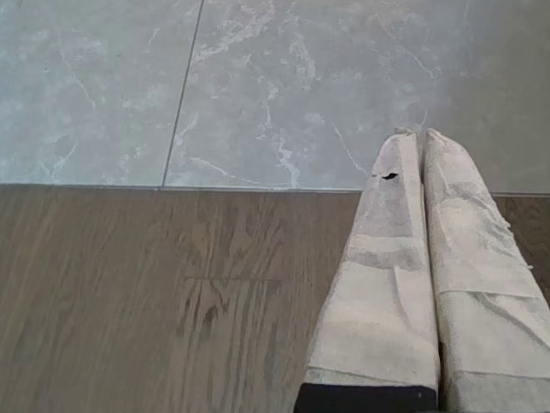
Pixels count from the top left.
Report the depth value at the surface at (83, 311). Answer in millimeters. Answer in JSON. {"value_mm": 773}
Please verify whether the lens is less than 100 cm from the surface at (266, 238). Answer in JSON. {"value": true}
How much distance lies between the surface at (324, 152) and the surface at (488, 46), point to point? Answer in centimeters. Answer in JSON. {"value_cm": 33.3}
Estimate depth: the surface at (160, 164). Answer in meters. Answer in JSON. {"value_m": 0.849}
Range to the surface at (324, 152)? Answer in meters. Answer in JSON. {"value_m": 0.821}
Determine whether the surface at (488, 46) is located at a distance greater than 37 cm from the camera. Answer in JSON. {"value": true}
